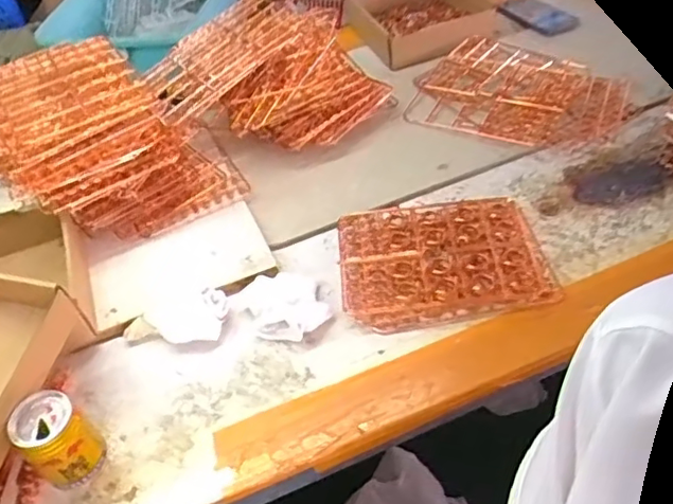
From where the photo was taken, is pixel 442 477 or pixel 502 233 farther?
pixel 442 477

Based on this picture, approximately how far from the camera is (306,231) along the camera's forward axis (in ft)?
2.71

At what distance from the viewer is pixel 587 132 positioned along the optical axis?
879 millimetres

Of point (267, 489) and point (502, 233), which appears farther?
point (502, 233)

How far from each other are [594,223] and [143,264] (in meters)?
0.57

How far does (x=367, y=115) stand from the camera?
0.93 metres

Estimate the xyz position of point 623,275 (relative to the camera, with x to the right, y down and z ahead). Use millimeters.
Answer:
(331, 27, 732)

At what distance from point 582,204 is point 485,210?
0.12 m

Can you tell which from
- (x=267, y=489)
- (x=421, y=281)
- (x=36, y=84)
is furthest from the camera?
(x=36, y=84)

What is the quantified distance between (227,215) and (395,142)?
26.6 centimetres

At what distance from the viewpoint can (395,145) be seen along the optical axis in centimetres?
90.7

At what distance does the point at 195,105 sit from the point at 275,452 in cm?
48.3

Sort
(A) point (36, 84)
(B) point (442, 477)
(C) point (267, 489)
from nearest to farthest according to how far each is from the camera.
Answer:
(C) point (267, 489) < (A) point (36, 84) < (B) point (442, 477)

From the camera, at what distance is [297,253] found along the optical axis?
810mm

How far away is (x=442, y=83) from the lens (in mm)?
975

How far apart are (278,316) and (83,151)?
310 mm

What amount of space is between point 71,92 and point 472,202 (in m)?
0.52

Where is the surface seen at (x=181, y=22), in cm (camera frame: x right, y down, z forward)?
(-44.3, -65.7, 181.8)

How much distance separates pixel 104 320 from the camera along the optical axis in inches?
29.68

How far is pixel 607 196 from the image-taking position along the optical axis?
0.81 meters

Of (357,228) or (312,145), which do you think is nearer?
(357,228)

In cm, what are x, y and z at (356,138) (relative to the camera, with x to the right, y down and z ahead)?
(2.9, -16.5, 91.9)

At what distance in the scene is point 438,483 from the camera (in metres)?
1.13
